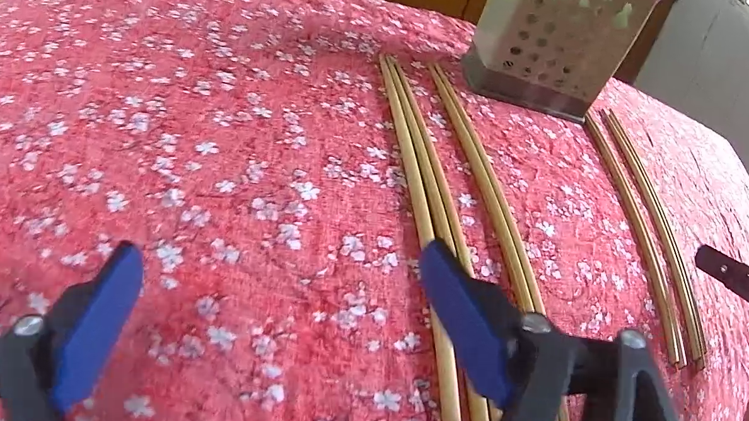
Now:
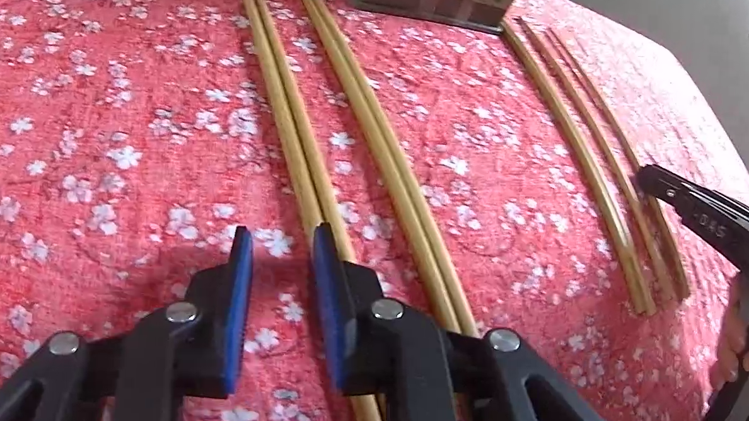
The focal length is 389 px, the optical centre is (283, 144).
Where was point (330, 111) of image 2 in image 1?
[458, 176]
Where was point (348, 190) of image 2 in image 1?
[471, 238]
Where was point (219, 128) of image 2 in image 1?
[379, 179]
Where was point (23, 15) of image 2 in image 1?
[190, 49]
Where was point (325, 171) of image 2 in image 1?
[458, 222]
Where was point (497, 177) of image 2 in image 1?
[575, 241]
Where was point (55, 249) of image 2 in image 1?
[246, 255]
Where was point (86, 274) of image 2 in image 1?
[274, 277]
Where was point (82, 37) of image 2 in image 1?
[253, 82]
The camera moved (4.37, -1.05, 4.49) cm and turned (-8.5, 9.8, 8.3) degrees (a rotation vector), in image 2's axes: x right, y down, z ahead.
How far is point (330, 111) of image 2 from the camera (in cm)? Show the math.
Match in image 1: (458, 176)
Lens distortion: too large to triangulate
Depth by eye: about 18.4 cm
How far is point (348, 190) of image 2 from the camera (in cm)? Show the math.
Match in image 1: (471, 238)
Lens distortion: too large to triangulate
Depth by eye: about 15.8 cm
